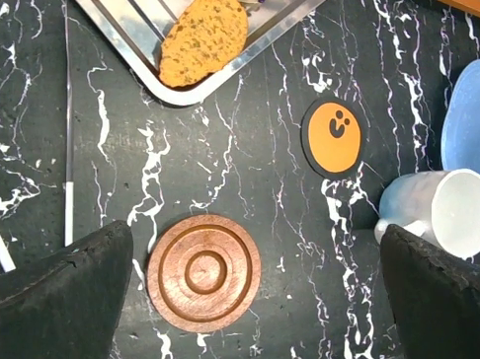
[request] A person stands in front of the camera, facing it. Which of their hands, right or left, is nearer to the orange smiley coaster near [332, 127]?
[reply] Left.
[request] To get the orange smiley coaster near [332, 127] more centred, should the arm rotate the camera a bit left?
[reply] No.
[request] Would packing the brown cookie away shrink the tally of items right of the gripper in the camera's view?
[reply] No.
